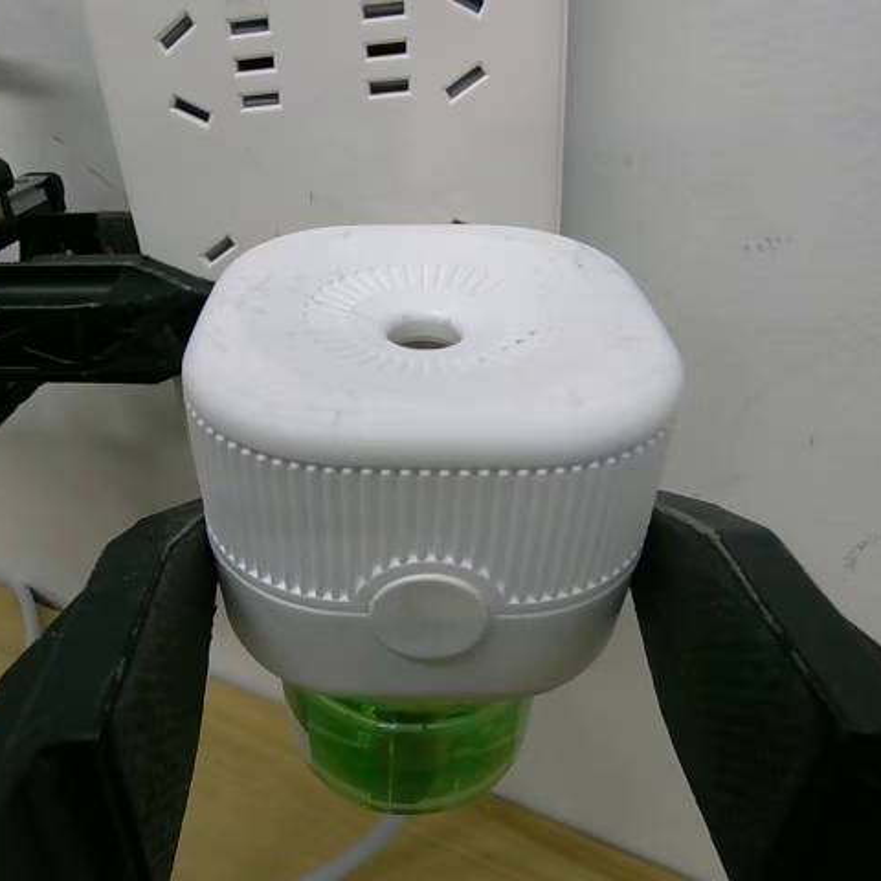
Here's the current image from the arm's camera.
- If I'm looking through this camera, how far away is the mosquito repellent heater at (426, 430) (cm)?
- 7.0 cm
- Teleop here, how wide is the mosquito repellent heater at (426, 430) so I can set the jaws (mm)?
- 52 mm
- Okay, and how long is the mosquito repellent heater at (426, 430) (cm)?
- 8.9 cm
